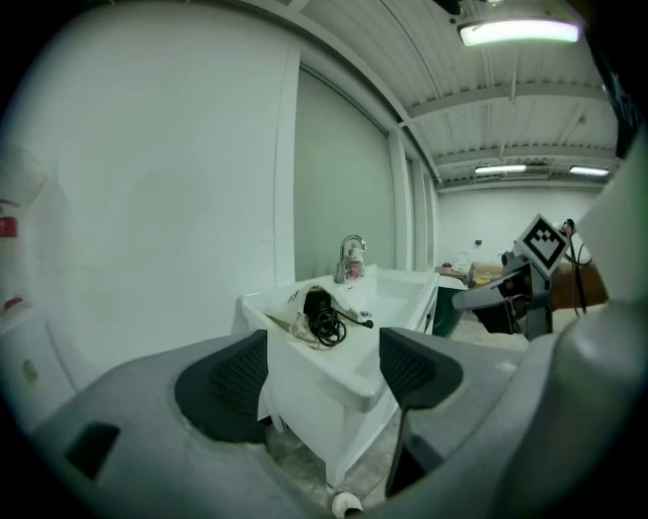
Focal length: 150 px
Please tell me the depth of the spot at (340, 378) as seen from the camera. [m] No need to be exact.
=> Approximately 0.20m.
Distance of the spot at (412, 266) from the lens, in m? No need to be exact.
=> It's roughly 2.58m from the lens.
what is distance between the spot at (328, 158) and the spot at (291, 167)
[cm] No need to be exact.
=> Around 54cm, point to point.
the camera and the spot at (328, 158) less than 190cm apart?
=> Yes
